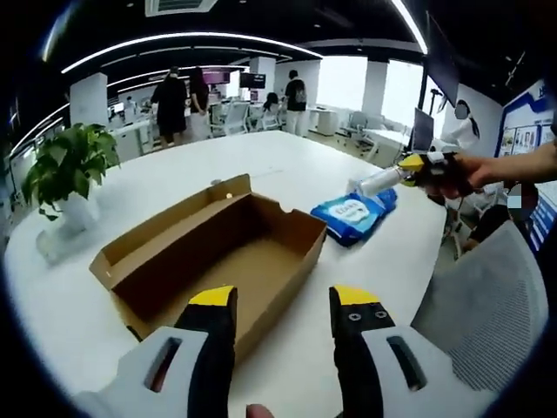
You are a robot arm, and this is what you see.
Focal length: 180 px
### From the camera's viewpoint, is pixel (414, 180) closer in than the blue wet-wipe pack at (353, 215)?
Yes.

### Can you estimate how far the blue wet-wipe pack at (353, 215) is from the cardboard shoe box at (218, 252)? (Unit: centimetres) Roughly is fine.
29 centimetres.

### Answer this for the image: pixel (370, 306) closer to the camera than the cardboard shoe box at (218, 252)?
Yes.

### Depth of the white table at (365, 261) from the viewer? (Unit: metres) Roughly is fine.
0.32 metres.

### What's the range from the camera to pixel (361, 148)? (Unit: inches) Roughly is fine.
152 inches.

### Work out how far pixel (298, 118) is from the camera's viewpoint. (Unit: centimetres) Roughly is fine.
358 centimetres.

